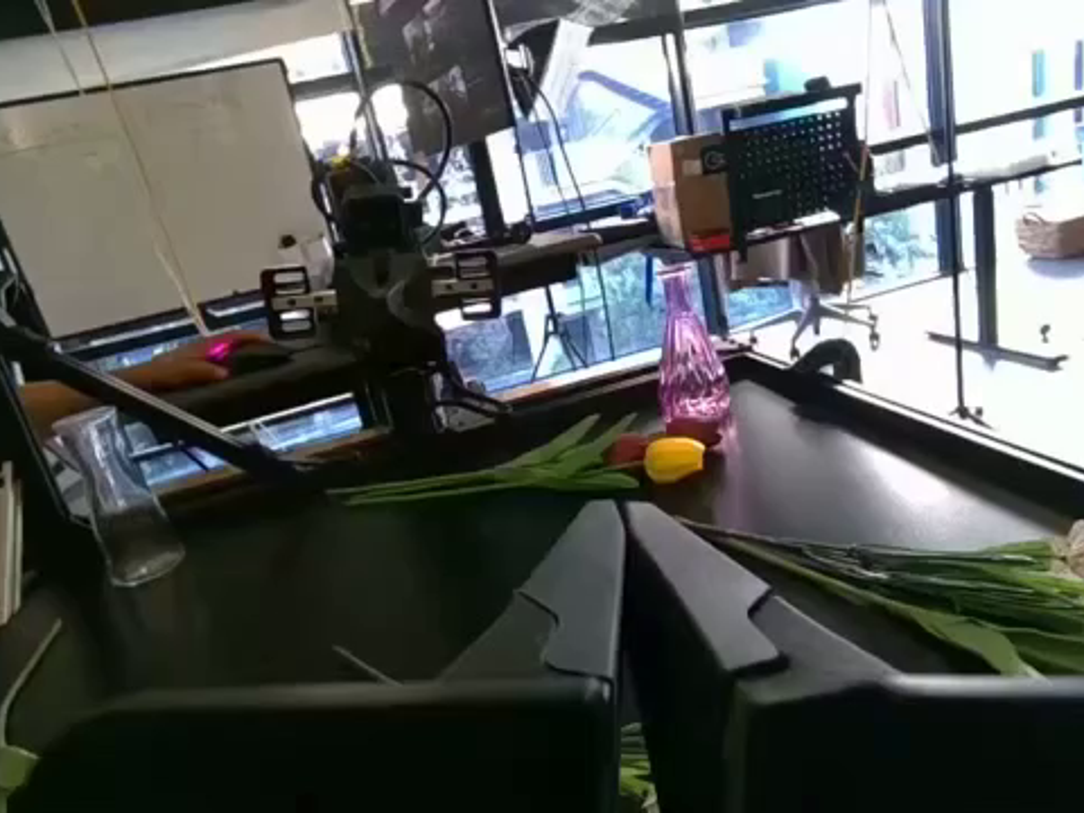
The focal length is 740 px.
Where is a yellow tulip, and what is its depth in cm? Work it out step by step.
Position in the image: (676, 452)
Opposite edges: (644, 461), (703, 461)
Apparent size = 703 - 644 = 59 px
Physical size ≈ 4.6 cm
Distance = focal length · physical size / apparent size = 740 · 4.6 / 59 = 57.7 cm
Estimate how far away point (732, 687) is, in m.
0.061
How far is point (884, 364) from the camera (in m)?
3.208
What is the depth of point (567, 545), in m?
0.088
